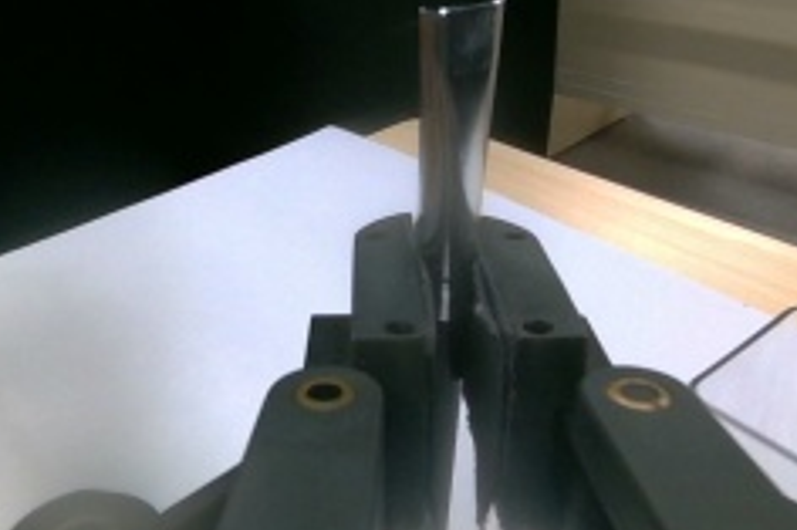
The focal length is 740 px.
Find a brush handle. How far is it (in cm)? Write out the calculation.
Pixel: (460, 32)
Edges: (435, 280), (462, 8)
Size in pixels = sqrt((462 - 435)^2 + (280 - 8)^2) = 273 px
True size: about 3.2 cm
Depth = focal length * true size / size in pixels = 740 * 3.2 / 273 = 8.7 cm
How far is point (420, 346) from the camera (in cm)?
7.4
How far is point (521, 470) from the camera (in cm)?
7.8
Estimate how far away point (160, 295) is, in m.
0.46
